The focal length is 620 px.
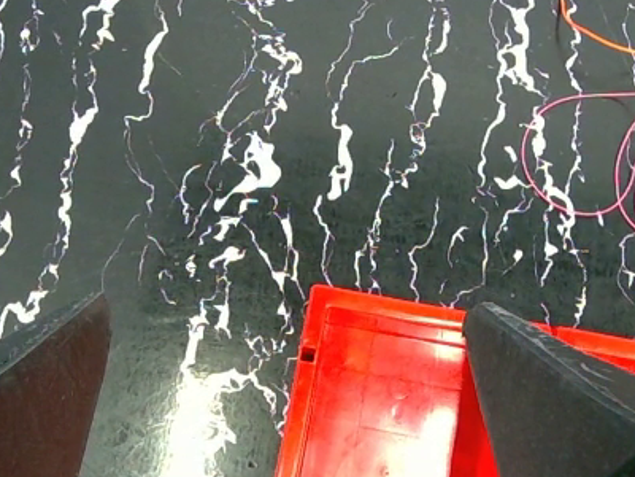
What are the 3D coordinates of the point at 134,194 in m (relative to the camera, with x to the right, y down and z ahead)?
(-0.120, -0.029, 0.400)

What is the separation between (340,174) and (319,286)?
11.8 centimetres

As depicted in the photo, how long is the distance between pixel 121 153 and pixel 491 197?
0.801ft

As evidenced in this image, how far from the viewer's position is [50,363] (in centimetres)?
11.0

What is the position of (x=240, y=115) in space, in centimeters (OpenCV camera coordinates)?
(-5.2, -8.3, 41.4)

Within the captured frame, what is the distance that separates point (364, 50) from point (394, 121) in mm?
57

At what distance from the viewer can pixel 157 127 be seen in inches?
16.21

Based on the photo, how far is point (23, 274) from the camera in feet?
1.27

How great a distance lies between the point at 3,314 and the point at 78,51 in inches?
7.30

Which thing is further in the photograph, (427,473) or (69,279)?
(69,279)

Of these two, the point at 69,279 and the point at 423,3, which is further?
the point at 423,3

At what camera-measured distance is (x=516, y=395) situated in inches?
4.77

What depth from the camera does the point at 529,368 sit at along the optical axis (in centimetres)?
11.5

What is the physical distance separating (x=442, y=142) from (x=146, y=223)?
200 millimetres

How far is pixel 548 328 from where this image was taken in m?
0.31

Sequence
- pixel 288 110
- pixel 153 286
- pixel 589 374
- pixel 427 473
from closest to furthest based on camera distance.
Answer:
1. pixel 589 374
2. pixel 427 473
3. pixel 153 286
4. pixel 288 110

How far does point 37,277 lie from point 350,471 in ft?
0.75

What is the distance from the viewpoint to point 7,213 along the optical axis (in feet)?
1.30

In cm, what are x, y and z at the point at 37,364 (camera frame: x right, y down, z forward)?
(-4.8, 2.2, 10.4)

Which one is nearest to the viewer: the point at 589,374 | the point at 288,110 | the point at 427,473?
the point at 589,374

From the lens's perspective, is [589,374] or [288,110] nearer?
[589,374]

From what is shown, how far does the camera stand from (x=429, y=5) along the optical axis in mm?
435

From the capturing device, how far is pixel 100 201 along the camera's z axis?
0.40m
